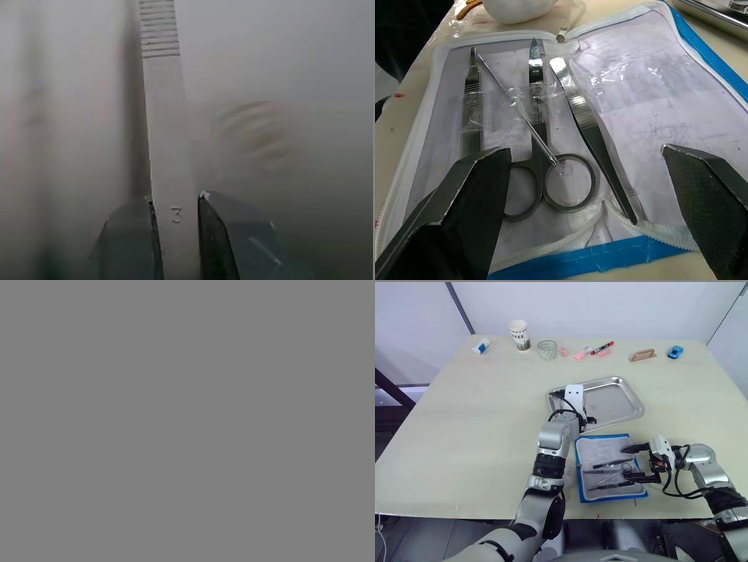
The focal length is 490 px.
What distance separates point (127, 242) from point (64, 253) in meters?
0.046

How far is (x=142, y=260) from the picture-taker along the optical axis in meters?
0.069

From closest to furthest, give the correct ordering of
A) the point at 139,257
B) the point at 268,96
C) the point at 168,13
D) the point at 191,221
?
the point at 139,257 < the point at 191,221 < the point at 168,13 < the point at 268,96

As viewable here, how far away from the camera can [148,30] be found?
0.379ft

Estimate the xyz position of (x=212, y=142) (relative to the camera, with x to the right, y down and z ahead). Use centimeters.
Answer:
(0.7, 0.1, 14.1)

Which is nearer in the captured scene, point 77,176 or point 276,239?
point 276,239

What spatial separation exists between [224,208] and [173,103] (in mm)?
29

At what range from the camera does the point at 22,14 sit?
152 millimetres

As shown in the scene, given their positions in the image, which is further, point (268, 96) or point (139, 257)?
point (268, 96)

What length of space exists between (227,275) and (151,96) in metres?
0.046

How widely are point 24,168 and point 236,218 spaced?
0.068 m

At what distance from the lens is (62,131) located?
0.437ft

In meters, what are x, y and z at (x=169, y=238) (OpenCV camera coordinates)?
(-0.003, 0.018, 0.089)

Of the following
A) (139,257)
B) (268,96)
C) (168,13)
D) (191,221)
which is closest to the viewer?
(139,257)

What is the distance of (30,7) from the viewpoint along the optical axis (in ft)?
0.505

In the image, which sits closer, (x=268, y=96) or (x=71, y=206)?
(x=71, y=206)

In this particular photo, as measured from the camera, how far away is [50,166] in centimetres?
12.7

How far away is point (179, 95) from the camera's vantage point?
105mm

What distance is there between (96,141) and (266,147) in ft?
0.160

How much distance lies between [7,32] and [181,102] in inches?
2.89

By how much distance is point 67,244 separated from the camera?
0.375 feet

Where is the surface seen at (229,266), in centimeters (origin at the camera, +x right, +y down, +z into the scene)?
(0.6, 1.9, 7.3)

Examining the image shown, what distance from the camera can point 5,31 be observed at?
0.484ft
